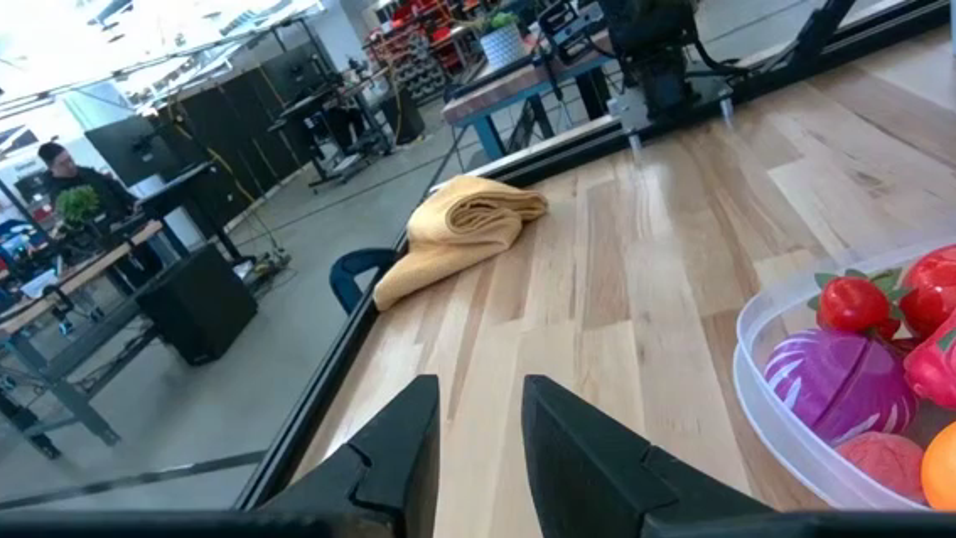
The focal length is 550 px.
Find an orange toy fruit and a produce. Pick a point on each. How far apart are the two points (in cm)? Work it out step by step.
Orange toy fruit: pixel (948, 471), depth ≈ 17.3 cm
Produce: pixel (835, 376), depth ≈ 21.4 cm
Difference in the image plane ≈ 2.6 cm
Depth difference = 21.4 − 17.3 = 4.1 cm
Straight-line distance = √(difference in the image plane² + depth difference²) = √(2.6² + 4.1²) = 4.9 cm
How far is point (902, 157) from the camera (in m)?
0.401
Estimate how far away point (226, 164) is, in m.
4.612
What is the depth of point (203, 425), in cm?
272.8
